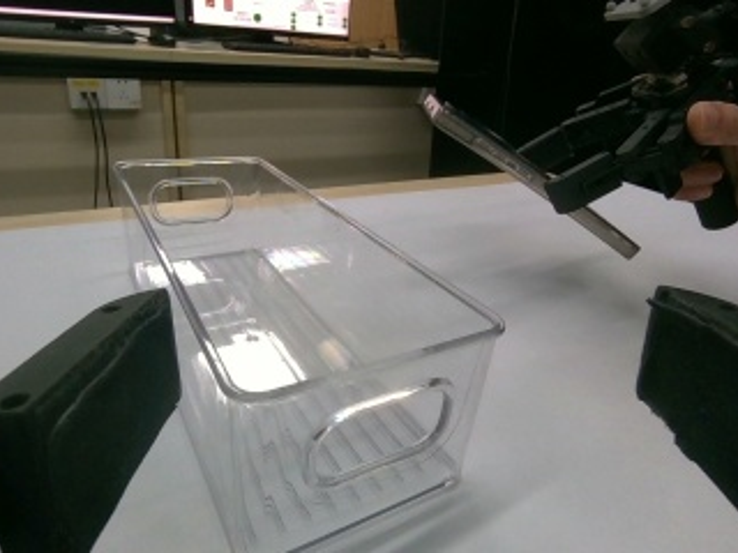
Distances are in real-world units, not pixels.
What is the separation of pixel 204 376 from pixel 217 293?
0.178 m

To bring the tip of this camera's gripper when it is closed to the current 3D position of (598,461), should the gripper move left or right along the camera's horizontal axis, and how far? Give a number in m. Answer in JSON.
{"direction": "right", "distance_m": 0.095}

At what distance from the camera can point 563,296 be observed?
14.56 inches

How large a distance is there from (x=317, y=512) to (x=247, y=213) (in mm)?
247

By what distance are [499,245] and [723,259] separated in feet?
0.706

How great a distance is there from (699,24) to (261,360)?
30.4 centimetres

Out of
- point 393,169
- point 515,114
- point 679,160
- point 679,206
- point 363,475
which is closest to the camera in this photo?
point 363,475

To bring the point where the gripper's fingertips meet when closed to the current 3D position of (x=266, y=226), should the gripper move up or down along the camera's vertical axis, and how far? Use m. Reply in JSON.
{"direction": "up", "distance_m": 0.043}

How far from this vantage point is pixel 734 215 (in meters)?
0.341

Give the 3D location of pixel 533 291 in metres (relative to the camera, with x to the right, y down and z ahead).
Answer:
(0.122, 0.011, 0.373)

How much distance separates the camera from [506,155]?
30.1cm

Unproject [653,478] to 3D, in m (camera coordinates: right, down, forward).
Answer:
(0.123, 0.088, 0.218)

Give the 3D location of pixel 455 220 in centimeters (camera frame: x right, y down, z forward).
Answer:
(8.6, -5.7, 50.4)

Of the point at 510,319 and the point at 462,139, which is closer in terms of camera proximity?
the point at 462,139

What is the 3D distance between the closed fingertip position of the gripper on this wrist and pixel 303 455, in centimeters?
6.6

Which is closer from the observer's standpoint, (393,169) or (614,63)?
(614,63)

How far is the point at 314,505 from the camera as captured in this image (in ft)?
0.545

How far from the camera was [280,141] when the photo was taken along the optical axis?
169.6 centimetres

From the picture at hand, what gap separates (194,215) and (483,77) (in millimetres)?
1391

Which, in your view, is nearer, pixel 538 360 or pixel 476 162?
pixel 538 360

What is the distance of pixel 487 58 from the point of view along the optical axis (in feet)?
4.966

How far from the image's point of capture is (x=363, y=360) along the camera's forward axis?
27.1 centimetres

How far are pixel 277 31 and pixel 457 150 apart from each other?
836 mm

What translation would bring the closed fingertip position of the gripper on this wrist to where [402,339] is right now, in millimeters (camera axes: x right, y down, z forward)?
(8, 22, 121)

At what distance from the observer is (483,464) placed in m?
0.216

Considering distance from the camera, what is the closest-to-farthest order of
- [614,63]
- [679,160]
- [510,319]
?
[679,160] → [510,319] → [614,63]

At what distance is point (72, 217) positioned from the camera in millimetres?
471
